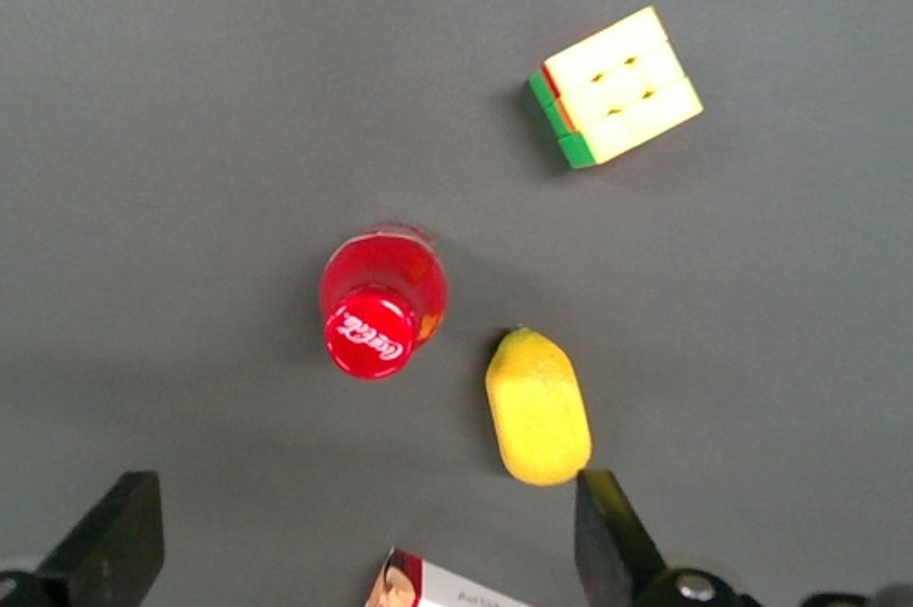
tcp to the bottle along the approach axis, how far
Answer:
69 mm.
in gripper-cam coordinates, is the bottle an up move or a down move?
Answer:
Up.
